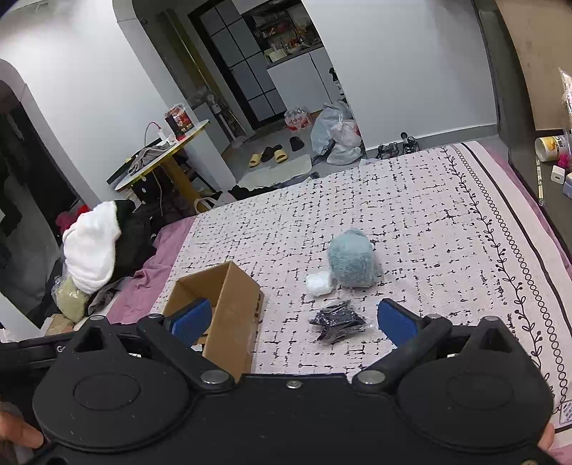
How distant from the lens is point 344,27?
41.77 inches

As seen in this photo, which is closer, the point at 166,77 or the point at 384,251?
the point at 384,251

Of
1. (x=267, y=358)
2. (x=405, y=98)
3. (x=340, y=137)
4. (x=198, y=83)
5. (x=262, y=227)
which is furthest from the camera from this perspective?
(x=198, y=83)

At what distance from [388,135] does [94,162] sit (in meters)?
1.93

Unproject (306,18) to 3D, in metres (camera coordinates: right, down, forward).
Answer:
(0.143, -2.326, 2.148)

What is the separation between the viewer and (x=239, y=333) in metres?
0.36

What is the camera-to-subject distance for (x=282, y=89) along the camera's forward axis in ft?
8.10

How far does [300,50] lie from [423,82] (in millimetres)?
1631

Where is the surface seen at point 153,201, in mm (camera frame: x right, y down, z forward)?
(-906, -226, 1550)

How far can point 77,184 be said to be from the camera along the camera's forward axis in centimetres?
139.9

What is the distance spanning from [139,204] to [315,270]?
1634 millimetres

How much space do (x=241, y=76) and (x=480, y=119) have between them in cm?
276.6

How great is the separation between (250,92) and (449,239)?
10.872 ft

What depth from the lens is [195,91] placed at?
2811 mm

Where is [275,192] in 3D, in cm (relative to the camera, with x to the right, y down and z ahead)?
(-5.3, -12.7, 77.3)

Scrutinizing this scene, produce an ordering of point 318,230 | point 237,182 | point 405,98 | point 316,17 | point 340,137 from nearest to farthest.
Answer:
1. point 318,230
2. point 316,17
3. point 405,98
4. point 340,137
5. point 237,182

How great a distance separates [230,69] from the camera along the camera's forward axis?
9.296ft

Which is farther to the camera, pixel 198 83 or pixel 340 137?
pixel 198 83

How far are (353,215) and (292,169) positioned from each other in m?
1.45

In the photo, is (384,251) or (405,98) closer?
(384,251)

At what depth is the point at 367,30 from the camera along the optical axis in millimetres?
1048

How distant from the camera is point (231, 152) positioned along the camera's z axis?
9.837 feet

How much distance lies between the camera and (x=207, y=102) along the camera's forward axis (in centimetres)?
281.8
